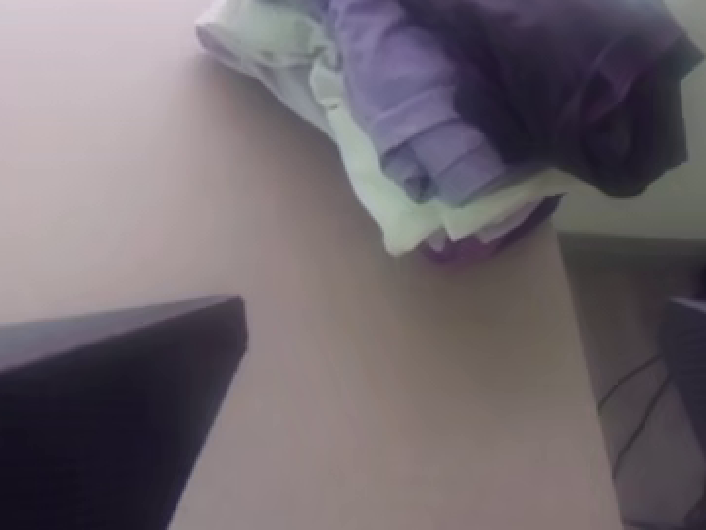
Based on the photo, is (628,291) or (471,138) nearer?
(471,138)

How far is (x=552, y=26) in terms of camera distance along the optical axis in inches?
13.12

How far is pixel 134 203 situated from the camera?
437 mm

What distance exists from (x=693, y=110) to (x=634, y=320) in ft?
1.933

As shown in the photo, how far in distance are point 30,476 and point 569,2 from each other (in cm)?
36.6

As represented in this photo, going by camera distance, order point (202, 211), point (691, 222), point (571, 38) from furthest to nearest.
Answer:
point (691, 222), point (202, 211), point (571, 38)

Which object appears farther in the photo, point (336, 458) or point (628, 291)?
point (628, 291)

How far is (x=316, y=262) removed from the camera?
0.444 metres

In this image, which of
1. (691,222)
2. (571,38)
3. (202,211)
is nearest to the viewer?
(571,38)

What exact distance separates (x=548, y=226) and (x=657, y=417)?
109.6cm

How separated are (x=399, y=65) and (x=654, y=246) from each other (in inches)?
53.59

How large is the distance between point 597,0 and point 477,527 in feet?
1.051

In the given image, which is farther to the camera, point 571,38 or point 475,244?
point 475,244

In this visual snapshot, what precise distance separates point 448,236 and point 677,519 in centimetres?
117.3

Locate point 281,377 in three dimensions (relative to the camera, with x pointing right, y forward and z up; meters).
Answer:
(-0.044, 0.400, -0.068)

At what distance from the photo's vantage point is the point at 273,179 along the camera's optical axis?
47.0 cm

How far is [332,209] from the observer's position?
467 millimetres

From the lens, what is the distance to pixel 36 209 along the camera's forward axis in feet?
1.373

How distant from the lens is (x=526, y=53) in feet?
1.082

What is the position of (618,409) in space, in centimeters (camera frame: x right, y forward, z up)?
(56.7, 138.2, -33.4)

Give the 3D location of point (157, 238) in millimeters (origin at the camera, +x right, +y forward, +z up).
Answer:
(-128, 429, 14)

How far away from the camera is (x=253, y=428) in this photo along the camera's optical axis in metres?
0.382

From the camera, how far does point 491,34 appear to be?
1.105 feet
